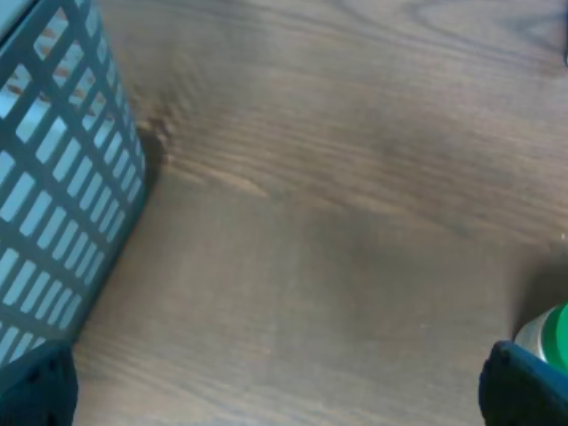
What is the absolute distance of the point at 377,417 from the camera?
0.39 m

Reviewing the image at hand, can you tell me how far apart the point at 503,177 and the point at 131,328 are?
350 millimetres

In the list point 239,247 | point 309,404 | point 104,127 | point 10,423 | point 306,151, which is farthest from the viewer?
point 306,151

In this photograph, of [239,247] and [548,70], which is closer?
[239,247]

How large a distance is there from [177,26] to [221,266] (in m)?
0.29

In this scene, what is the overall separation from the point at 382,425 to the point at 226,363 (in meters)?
0.13

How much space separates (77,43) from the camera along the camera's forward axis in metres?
0.28

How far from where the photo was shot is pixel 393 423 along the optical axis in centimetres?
39.0

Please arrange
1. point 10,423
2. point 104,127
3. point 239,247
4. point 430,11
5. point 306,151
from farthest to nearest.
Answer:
point 430,11 → point 306,151 → point 239,247 → point 104,127 → point 10,423

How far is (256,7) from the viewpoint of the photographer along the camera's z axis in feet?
1.86

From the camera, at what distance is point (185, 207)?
471 mm

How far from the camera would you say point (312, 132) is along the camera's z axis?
0.50 meters

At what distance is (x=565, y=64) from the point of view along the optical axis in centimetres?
51.3

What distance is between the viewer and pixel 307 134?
49.6 centimetres

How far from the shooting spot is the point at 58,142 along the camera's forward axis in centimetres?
28.6

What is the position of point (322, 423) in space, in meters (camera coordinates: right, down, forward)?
(0.028, 0.157, 0.393)

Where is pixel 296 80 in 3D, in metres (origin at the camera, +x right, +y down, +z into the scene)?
(0.012, -0.136, 0.523)

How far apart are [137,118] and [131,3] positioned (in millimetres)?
164

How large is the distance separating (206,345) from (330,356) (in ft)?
0.33

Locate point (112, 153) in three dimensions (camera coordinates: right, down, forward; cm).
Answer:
(-12.1, -4.2, 36.0)

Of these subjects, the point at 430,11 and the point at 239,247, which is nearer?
the point at 239,247

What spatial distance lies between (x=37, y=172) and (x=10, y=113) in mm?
45

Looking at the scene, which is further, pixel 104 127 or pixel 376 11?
pixel 376 11
